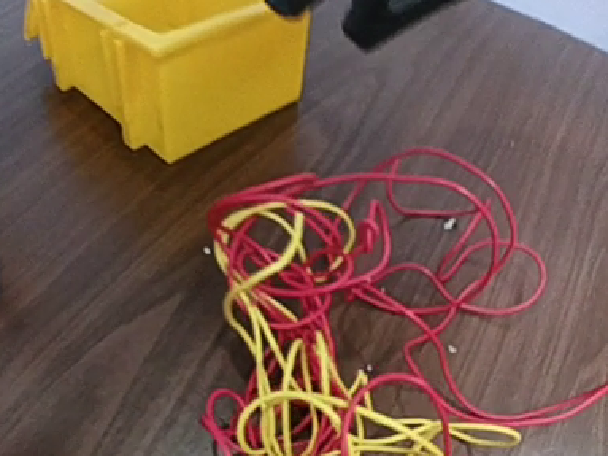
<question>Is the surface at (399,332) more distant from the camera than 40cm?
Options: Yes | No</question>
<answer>No</answer>
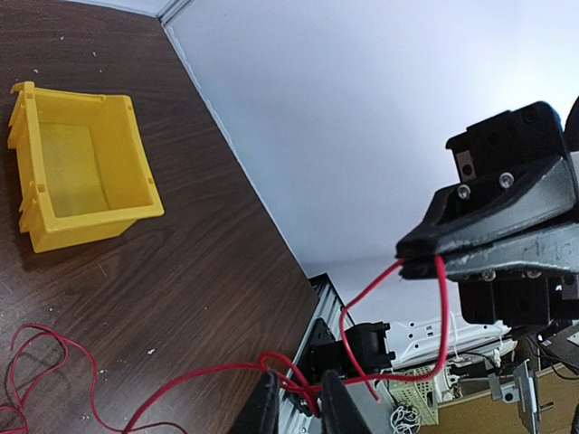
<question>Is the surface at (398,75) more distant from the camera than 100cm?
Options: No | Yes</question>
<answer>No</answer>
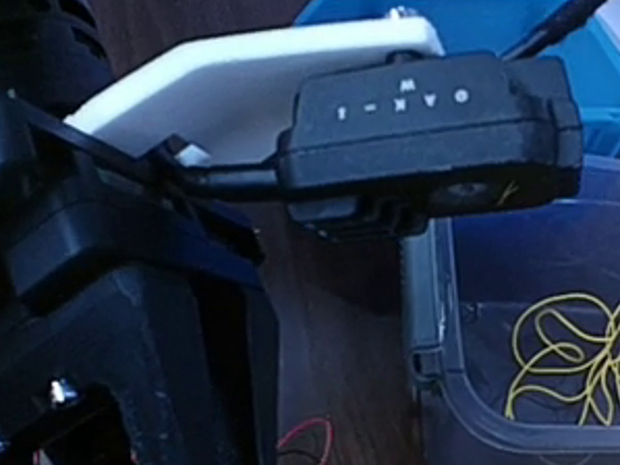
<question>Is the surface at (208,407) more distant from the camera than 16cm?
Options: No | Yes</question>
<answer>No</answer>
